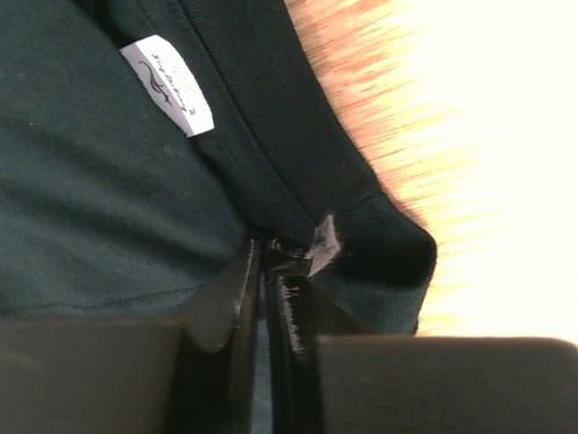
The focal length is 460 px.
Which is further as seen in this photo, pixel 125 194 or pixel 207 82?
pixel 125 194

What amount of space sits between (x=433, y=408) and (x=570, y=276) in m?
0.134

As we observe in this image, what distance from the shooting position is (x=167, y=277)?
16.3cm

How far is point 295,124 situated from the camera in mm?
123

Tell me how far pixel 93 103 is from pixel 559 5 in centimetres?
12.0

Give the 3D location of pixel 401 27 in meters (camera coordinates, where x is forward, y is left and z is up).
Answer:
(0.109, -0.027, 0.046)

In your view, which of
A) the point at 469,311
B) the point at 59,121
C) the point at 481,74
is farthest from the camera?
the point at 469,311

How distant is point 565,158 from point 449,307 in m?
0.060

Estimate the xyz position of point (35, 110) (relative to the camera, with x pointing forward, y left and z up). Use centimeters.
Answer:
(13.1, 7.5, 3.1)

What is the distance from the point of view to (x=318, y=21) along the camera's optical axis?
111mm

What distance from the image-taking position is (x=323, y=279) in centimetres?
14.1

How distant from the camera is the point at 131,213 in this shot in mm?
148

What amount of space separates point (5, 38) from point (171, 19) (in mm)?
49

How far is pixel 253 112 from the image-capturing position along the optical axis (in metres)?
0.121

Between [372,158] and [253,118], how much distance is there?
35 mm

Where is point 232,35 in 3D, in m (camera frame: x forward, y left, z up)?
(0.110, 0.014, 0.045)

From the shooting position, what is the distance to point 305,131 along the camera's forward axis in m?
0.123

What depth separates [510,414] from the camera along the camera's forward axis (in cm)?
3.1

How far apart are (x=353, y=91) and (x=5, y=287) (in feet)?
0.531

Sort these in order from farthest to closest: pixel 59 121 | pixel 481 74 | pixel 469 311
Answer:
pixel 469 311
pixel 59 121
pixel 481 74

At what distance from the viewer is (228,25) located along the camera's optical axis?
0.358ft

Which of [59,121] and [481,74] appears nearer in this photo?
[481,74]

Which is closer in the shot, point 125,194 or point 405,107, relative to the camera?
point 405,107
